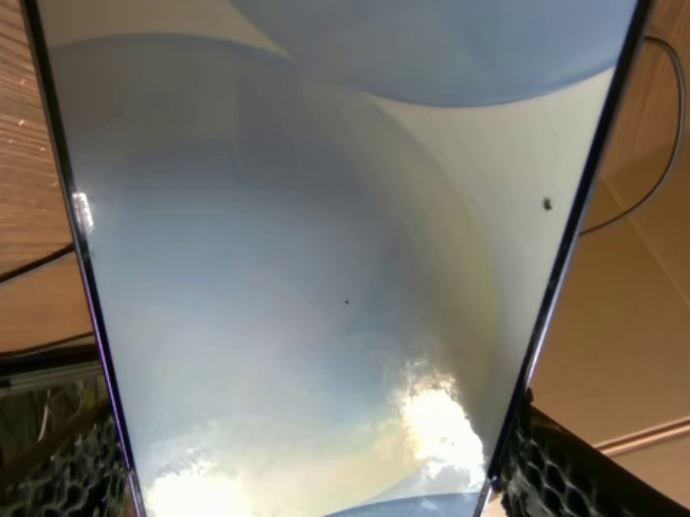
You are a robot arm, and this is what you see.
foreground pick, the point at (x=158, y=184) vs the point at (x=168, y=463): The point at (x=158, y=184)
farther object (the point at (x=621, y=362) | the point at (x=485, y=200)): The point at (x=621, y=362)
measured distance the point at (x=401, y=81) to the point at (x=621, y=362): 96.0 cm
